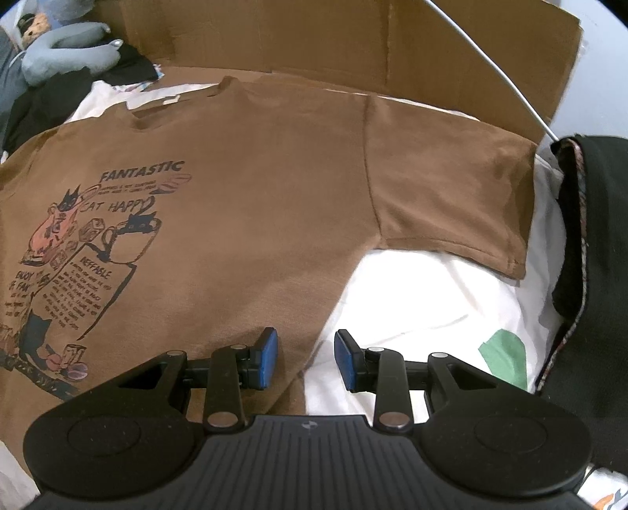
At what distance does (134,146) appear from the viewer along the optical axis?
0.293m

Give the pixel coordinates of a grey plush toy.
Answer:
(63, 51)

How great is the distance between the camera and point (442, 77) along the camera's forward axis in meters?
0.299

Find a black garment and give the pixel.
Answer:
(597, 275)

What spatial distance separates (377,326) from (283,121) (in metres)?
0.244

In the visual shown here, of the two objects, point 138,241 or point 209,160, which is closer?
point 138,241

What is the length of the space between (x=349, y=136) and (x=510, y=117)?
9.33 inches

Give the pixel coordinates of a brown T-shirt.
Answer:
(243, 204)

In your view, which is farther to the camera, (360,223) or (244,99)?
(244,99)

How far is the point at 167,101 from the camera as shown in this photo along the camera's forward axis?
1.164ft

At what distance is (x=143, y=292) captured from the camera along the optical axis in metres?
0.191

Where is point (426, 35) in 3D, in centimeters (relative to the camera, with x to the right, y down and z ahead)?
(14.8, -29.2, 26.2)

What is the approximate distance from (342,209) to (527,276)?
0.167 meters

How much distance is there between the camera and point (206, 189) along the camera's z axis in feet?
0.803

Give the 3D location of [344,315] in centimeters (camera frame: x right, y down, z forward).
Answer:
(2.2, 3.3, 18.7)

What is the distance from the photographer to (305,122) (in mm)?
294

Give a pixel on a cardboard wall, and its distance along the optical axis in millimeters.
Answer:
(334, 43), 343 millimeters

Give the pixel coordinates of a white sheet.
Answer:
[424, 298]

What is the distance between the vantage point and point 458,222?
0.211 meters

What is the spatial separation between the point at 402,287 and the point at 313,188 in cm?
11.1

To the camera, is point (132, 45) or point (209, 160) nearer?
point (209, 160)

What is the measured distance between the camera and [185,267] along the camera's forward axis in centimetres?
20.3
